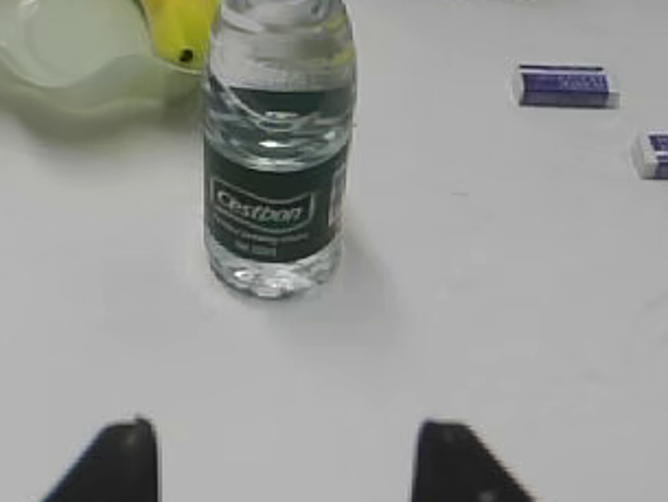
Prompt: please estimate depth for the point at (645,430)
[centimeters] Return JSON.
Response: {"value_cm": 42.6}

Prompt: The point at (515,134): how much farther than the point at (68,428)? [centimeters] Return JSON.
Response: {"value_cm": 12.7}

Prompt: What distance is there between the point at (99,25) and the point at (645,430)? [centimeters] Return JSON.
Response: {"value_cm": 33.5}

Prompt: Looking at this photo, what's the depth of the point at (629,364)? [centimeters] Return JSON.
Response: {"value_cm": 44.5}

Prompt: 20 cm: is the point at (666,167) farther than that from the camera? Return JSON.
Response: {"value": true}

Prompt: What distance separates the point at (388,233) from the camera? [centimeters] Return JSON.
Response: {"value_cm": 48.2}

